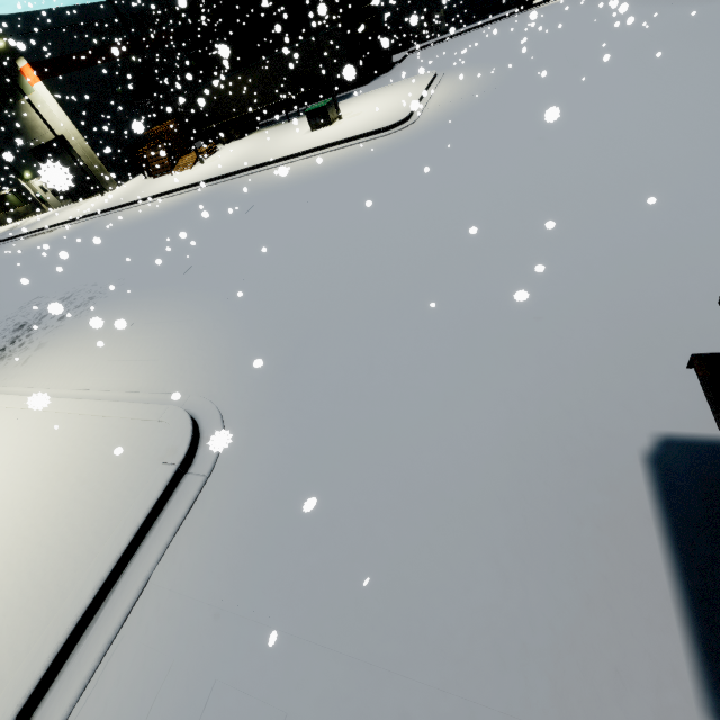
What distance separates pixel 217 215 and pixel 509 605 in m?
16.4

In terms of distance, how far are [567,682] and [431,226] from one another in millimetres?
8149

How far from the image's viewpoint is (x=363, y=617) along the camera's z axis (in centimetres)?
346

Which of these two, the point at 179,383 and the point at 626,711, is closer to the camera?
the point at 626,711

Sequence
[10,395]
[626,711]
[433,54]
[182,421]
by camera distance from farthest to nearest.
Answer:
[433,54], [10,395], [182,421], [626,711]

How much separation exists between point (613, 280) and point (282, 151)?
61.4ft

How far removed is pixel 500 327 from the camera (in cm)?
557

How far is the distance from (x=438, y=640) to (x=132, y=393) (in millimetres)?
7084

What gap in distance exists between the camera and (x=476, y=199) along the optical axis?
29.1 feet

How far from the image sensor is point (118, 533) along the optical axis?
4.69 meters

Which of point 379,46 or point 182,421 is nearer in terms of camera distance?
point 182,421

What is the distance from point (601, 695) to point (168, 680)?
153 inches

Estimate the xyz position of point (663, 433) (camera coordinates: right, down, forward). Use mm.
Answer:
(3180, 773, 3775)

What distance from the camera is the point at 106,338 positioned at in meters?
9.97

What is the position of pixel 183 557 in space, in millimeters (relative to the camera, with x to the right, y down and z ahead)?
(-2199, 2466, 4496)

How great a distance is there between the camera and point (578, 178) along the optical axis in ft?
26.4

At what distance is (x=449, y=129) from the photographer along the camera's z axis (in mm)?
13570

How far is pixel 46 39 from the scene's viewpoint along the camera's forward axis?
26016mm

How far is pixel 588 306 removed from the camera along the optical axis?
17.4 ft

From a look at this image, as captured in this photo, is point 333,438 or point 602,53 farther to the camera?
point 602,53

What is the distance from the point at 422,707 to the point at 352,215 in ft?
34.4

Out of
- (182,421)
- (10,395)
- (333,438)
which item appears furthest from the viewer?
(10,395)

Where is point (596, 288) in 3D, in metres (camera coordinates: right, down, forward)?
(3.63, -1.10, 5.52)
